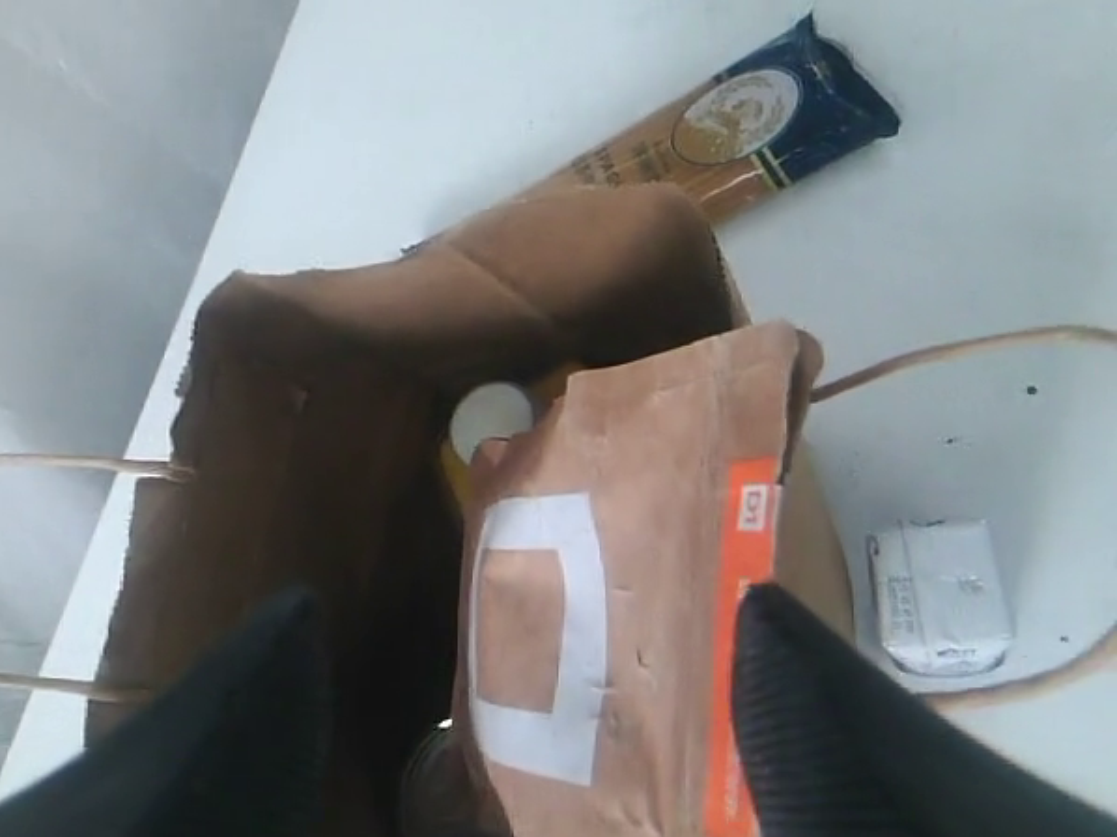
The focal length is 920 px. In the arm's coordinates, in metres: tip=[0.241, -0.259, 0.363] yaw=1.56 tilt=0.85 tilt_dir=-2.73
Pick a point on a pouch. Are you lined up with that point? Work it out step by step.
Pouch: pixel (641, 694)
Spot straight below the gripper: (690, 702)
Gap right in the picture ≈ -0.015 m
Gap up in the picture ≈ 0.003 m
Picture right, in the arm's axes = (cos(yaw), sin(yaw)) = (cos(1.56), sin(1.56)) = (0.011, 1.000)
Picture up, in the arm's axes = (-sin(yaw), cos(yaw)) = (-1.000, 0.011)
Move = gap right × picture right + gap up × picture up = -0.015 × (0.011, 1.000) + 0.003 × (-1.000, 0.011) = (-0.003, -0.015) m
Goal = tip + move = (0.241, -0.259) + (-0.003, -0.015) = (0.238, -0.274) m
Length of the move = √((-0.003)² + (-0.015)²) = 0.015 m
Lined up (within 0.02 m)? 0.015 < 0.02, so yes
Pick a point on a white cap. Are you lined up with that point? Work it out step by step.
White cap: pixel (486, 417)
Spot straight below the gripper: (690, 702)
Gap right in the picture ≈ -0.104 m
Gap up in the picture ≈ 0.120 m
Picture right, in the arm's axes = (cos(yaw), sin(yaw)) = (cos(1.56), sin(1.56)) = (0.011, 1.000)
Picture up, in the arm's axes = (-sin(yaw), cos(yaw)) = (-1.000, 0.011)
Move = gap right × picture right + gap up × picture up = -0.104 × (0.011, 1.000) + 0.120 × (-1.000, 0.011) = (-0.121, -0.103) m
Goal = tip + move = (0.241, -0.259) + (-0.121, -0.103) = (0.120, -0.362) m
Length of the move = √((-0.121)² + (-0.103)²) = 0.159 m
Lined up (within 0.02 m)? 0.159 ≥ 0.02, so no
